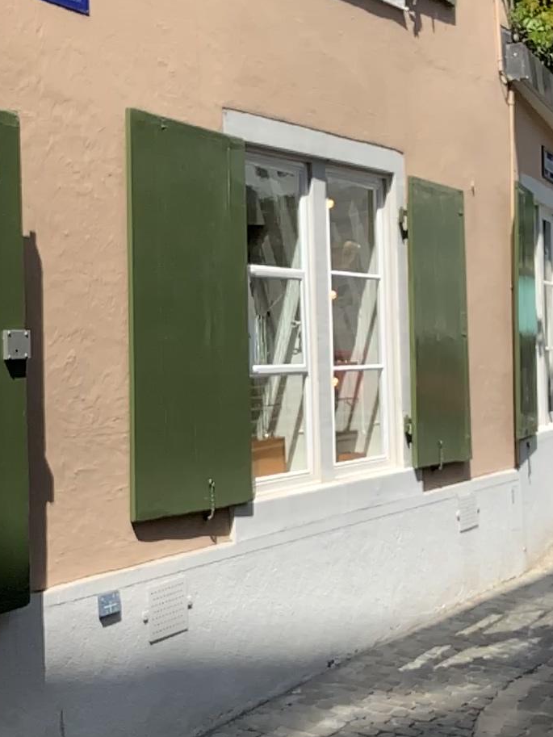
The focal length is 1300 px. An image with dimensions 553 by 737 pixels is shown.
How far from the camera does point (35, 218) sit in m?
4.16

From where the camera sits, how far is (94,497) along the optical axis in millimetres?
4434

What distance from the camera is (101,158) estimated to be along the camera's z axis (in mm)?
4488

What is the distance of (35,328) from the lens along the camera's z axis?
4.14 metres

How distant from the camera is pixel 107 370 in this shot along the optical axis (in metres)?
4.49
